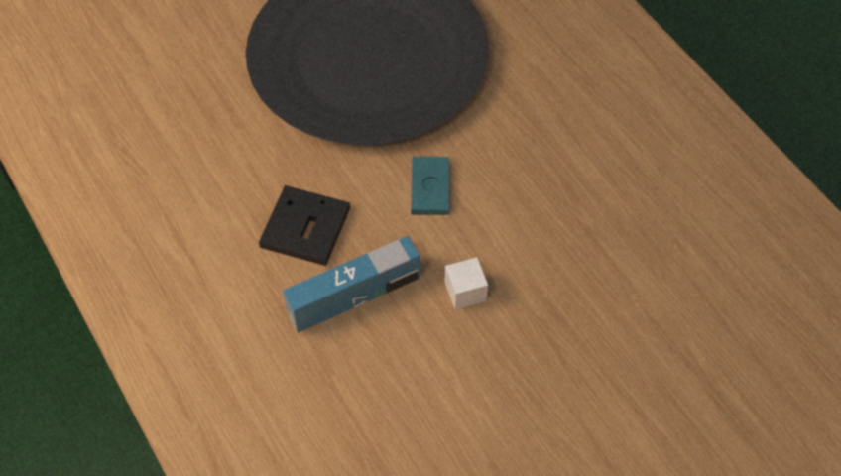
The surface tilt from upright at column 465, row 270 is 90°.
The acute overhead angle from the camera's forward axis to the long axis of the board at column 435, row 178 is 1°.
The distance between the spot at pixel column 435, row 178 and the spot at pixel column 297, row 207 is 134 mm.
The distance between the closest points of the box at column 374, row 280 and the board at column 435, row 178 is 48 mm.
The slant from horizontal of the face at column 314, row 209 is 0°.
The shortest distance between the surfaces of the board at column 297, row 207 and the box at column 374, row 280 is 28 mm.
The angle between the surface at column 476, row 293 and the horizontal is 89°.
